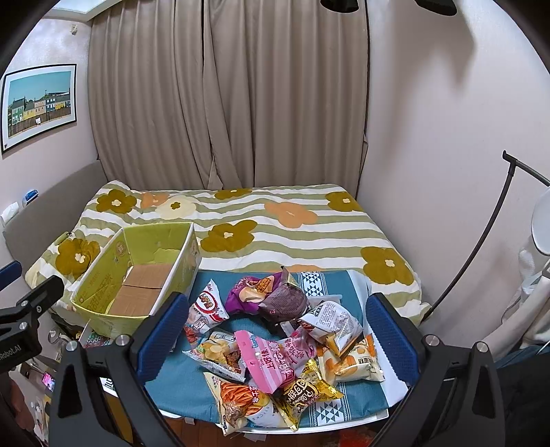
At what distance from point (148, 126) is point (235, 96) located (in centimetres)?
70.4

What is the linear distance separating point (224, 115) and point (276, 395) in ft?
4.974

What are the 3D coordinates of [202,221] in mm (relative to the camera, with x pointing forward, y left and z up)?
(1126, 404, 75)

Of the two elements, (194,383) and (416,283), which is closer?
(194,383)

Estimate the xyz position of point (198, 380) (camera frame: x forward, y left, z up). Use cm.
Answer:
(30.8, 14.4, -27.1)

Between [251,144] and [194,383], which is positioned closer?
[194,383]

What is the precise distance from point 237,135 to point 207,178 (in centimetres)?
40.0

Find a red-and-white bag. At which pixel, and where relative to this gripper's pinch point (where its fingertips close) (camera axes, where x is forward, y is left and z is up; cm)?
(206, 304), offset (24.8, 13.4, -9.8)

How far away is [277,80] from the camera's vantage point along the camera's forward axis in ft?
3.772

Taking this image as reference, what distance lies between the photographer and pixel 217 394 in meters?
0.237

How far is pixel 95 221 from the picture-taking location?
91.1 centimetres

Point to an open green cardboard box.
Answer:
[100,320]

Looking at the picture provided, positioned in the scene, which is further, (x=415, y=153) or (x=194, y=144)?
(x=194, y=144)

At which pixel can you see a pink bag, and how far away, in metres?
(272, 358), 0.282 metres

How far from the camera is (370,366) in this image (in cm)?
27.8

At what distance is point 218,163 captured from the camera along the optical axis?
1455mm

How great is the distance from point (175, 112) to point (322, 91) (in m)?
1.055

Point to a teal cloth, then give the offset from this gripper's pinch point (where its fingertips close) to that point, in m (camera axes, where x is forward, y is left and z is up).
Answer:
[193, 378], offset (0.179, 0.157, -0.234)

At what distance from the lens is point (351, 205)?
125.2 cm

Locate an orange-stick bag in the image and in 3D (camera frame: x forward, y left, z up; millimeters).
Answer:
[237, 402], at (221, 53, -232)

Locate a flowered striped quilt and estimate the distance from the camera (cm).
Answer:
(292, 234), 101.3 cm

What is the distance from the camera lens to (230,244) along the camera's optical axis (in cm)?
92.3

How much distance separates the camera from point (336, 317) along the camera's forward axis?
336 mm
